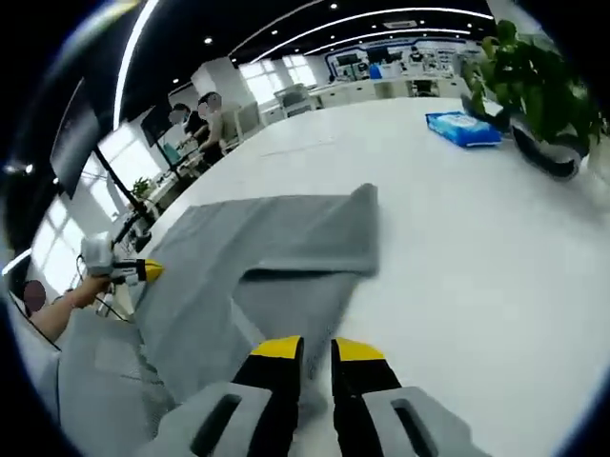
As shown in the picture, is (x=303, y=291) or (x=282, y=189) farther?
(x=282, y=189)

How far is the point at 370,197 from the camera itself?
22.8 centimetres

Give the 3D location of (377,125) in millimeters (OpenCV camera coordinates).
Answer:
(175, -320, 460)

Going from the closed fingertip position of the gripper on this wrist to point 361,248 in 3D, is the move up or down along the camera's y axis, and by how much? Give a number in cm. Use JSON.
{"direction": "up", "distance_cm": 4.9}

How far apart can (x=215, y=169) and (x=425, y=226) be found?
86.9 centimetres

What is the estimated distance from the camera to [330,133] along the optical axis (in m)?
0.523

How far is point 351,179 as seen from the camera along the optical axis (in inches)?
11.83

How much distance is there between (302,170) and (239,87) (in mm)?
4187

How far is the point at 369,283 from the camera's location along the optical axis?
0.560 feet

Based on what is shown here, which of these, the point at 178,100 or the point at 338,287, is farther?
the point at 178,100

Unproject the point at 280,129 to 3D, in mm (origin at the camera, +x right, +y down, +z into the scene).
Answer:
(-158, -540, 848)

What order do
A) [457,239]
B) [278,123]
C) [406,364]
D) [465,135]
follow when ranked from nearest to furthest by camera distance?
[406,364] → [457,239] → [465,135] → [278,123]

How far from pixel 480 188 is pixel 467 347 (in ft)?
0.667

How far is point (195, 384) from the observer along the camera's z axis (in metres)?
0.148

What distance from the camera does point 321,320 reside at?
16.2 cm

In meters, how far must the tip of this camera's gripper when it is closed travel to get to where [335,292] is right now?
0.051

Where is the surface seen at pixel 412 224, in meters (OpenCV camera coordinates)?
(0.106, -0.019, 0.197)

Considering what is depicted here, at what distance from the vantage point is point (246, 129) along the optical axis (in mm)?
1791

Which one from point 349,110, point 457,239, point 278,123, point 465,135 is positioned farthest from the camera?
point 278,123

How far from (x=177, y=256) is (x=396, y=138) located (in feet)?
1.727

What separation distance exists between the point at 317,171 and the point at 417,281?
278mm

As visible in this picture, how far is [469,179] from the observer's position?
0.207 metres

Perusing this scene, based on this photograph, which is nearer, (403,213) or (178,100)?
(403,213)

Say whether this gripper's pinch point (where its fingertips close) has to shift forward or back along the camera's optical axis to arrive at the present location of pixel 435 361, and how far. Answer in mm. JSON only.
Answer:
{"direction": "back", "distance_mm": 23}

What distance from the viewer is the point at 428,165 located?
0.259 metres

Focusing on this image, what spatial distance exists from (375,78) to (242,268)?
3224 mm

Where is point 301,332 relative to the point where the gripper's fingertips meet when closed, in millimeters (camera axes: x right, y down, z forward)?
(-21, 22, 32)
